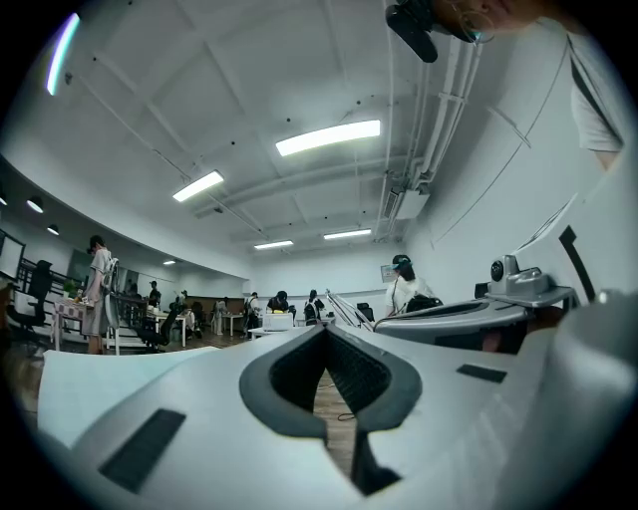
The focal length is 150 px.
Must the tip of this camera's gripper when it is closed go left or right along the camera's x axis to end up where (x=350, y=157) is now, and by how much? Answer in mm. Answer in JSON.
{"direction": "right", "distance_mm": 519}

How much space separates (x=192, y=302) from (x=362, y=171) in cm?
719.7

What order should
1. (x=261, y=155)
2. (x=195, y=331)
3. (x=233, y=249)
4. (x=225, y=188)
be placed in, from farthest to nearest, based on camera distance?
(x=233, y=249) > (x=195, y=331) > (x=225, y=188) > (x=261, y=155)

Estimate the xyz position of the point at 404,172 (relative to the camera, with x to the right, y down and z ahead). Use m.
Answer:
(1.458, -1.376, 2.245)

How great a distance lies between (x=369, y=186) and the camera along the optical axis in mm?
3007

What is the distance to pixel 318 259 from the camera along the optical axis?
5031mm

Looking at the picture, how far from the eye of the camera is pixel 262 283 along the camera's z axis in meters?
5.16

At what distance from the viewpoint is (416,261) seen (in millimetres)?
3731

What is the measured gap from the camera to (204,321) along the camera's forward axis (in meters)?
4.74

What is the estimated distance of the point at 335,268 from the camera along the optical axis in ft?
15.86

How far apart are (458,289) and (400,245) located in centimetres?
277.2

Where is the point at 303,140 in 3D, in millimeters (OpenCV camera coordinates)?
(-184, -1207, 1415)

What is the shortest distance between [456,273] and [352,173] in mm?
2593

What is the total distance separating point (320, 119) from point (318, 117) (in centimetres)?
4.2

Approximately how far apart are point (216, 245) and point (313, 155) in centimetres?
378.6

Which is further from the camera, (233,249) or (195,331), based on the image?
(233,249)

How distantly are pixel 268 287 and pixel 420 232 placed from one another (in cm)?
497.0

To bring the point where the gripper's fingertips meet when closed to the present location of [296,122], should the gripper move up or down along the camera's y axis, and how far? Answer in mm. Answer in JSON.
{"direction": "up", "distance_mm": 1952}

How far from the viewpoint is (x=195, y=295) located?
502.9cm

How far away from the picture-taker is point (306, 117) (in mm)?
1718

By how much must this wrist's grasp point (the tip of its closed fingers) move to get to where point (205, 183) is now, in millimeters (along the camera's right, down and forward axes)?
(-1683, -1048, 1666)

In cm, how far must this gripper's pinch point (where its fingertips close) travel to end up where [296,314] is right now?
497.7

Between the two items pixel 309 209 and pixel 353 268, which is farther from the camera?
pixel 353 268

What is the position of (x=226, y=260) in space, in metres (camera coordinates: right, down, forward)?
(-3.019, 0.288, 4.389)

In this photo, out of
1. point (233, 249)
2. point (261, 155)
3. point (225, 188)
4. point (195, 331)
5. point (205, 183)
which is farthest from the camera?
point (233, 249)

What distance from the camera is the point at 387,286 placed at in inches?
171.58
